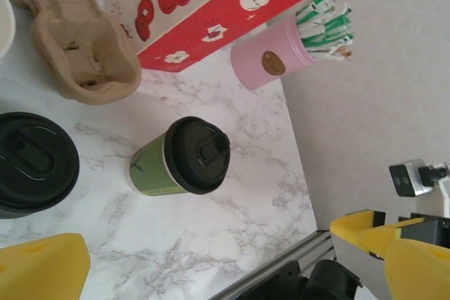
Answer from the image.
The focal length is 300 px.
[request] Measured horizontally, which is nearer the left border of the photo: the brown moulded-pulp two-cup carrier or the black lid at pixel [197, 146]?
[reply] The brown moulded-pulp two-cup carrier.
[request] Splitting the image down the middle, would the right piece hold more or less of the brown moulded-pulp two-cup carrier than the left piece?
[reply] Less.
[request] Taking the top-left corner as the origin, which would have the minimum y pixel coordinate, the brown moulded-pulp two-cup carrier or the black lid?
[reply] The brown moulded-pulp two-cup carrier.
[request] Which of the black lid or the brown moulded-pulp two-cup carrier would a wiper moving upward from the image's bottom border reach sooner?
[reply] The black lid.
